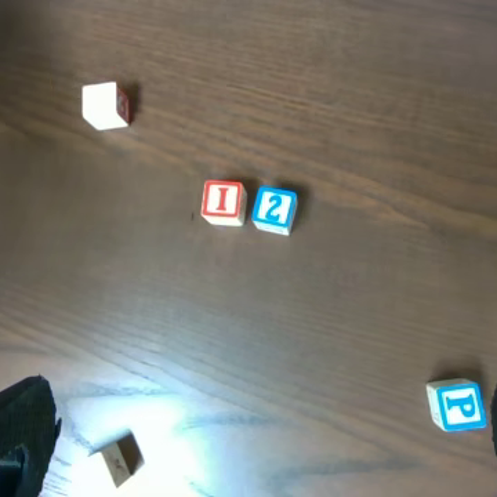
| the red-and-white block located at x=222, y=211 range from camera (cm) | 35.5 |
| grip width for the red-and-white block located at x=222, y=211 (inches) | 1.4 |
